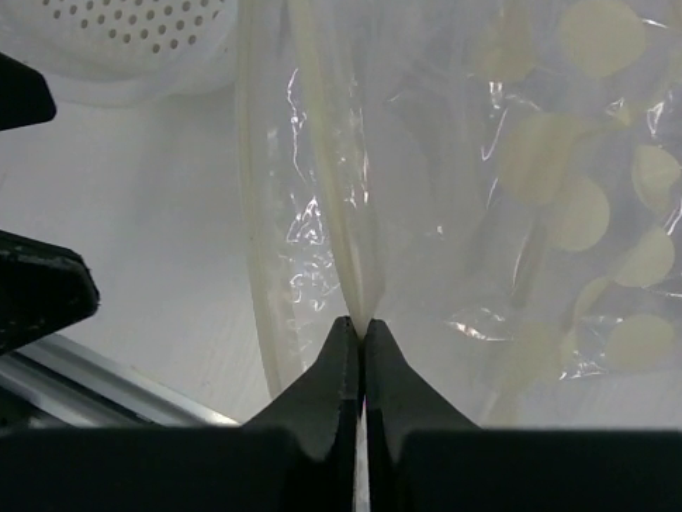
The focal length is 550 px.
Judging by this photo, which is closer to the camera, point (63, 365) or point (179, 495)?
point (179, 495)

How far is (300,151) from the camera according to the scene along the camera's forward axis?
1.072ft

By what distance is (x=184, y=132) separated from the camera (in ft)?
1.132

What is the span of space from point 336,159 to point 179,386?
17.3cm

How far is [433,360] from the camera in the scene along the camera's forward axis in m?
0.311

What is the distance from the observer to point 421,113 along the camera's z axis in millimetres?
310

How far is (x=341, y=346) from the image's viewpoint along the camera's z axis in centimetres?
12.0

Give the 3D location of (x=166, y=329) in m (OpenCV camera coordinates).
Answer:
(-0.110, 0.047, 0.352)

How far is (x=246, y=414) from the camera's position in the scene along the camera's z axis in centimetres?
34.1

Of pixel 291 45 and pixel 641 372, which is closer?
pixel 641 372

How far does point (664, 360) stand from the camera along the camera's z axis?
0.282 meters

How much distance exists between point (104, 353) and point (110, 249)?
6.8 cm

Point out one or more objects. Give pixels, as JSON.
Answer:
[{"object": "clear zip-top bag", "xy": [588, 128]}]

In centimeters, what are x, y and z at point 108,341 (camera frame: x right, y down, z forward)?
(-15.0, 5.5, 36.2)

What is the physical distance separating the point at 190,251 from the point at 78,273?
0.246m

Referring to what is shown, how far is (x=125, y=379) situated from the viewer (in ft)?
1.182

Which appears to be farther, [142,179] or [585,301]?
[142,179]

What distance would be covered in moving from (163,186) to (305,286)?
11.1 cm
